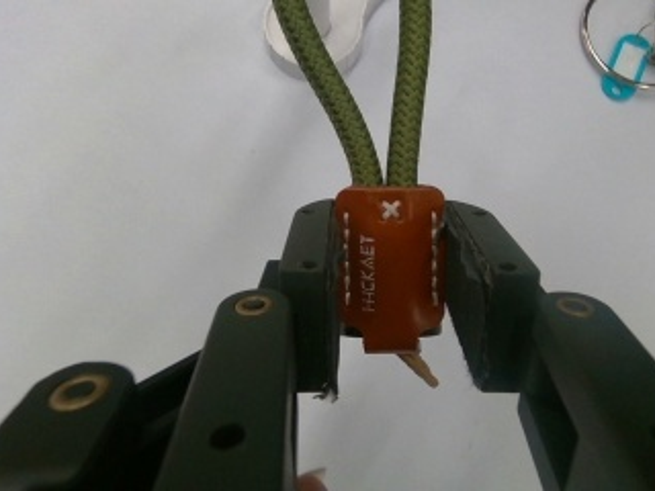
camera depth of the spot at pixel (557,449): 64 millimeters.
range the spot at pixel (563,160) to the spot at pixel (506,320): 226 millimeters.
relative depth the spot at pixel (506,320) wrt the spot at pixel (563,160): -185 millimeters.
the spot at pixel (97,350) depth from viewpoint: 243 millimeters.
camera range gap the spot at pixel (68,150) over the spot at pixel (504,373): 186 millimeters.
